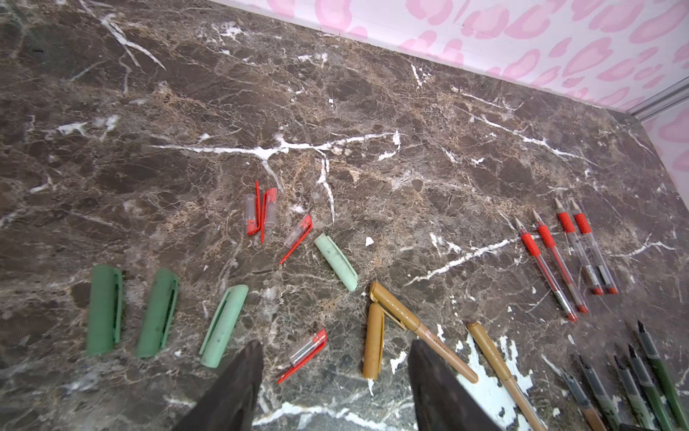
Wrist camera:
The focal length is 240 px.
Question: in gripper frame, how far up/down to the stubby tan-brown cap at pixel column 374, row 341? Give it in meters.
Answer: The gripper should go 0.106 m down.

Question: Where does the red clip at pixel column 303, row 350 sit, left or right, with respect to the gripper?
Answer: That's left.

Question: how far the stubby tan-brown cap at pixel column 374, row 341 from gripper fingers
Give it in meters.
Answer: About 0.140 m straight-line.

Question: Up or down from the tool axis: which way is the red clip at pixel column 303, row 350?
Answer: Go down.

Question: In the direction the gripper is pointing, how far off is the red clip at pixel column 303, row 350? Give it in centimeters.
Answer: 7.2 cm forward.

